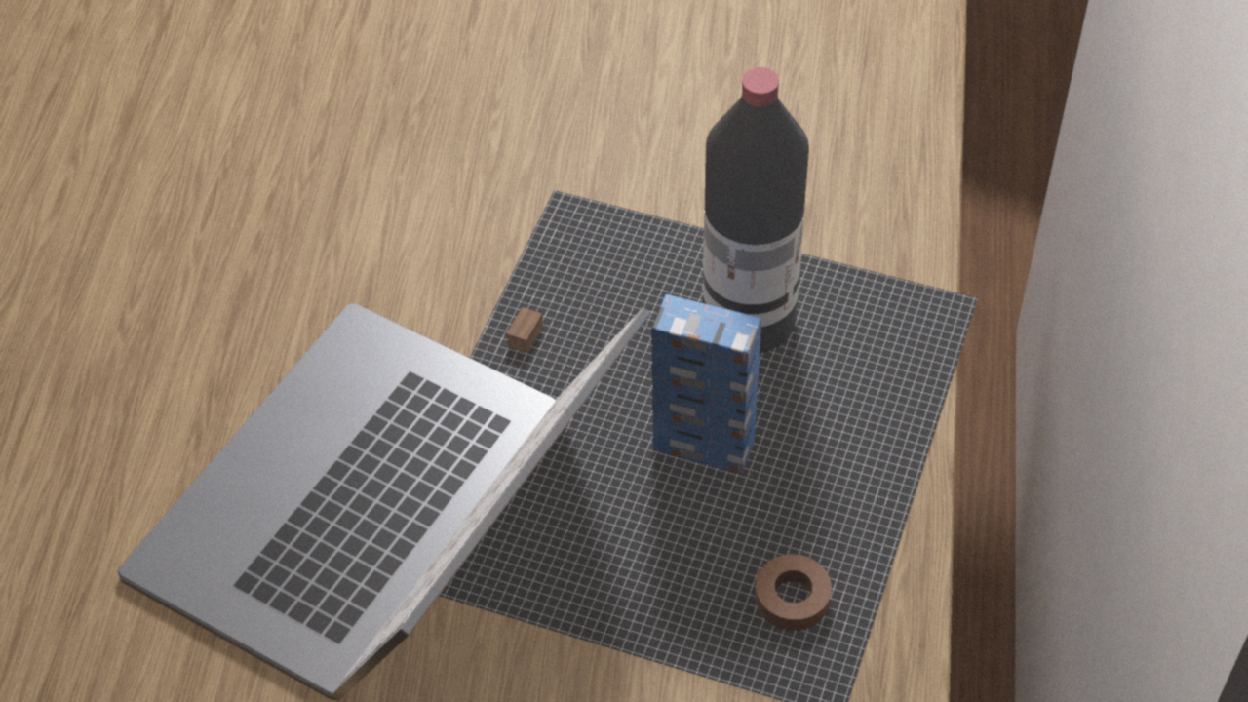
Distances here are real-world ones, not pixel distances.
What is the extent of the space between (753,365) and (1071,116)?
3.197 ft

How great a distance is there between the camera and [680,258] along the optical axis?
194.5cm

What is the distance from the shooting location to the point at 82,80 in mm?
2109

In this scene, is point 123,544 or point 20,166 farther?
point 20,166

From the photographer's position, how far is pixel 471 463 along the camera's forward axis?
5.873ft

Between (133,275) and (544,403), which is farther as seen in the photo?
(133,275)

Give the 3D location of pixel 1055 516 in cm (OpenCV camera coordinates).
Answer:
(49.8, 19.1, 233.8)

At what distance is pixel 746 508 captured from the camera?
5.808ft

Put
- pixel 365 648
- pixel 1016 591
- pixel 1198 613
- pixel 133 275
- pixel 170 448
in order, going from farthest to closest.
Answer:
pixel 1016 591, pixel 133 275, pixel 170 448, pixel 365 648, pixel 1198 613

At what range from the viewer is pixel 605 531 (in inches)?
69.22

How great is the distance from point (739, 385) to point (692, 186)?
368 mm

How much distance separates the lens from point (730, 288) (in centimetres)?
180.5

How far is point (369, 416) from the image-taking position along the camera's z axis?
1.823 m

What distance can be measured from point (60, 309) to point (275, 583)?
15.49 inches

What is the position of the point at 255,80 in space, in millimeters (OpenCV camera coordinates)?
(-383, -281, 2104)

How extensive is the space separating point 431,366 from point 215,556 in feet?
0.874

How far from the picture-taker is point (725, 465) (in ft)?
5.867
